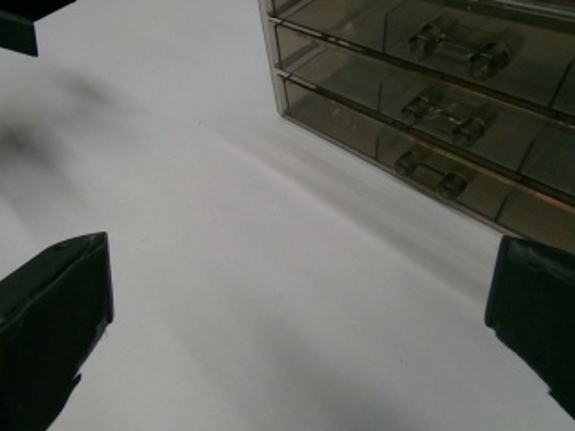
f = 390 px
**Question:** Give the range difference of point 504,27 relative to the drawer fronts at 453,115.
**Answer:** -1.4 inches

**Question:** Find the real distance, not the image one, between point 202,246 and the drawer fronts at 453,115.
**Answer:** 5.6 inches

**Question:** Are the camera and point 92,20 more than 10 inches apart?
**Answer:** Yes

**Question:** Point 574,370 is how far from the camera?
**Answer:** 2.9 inches

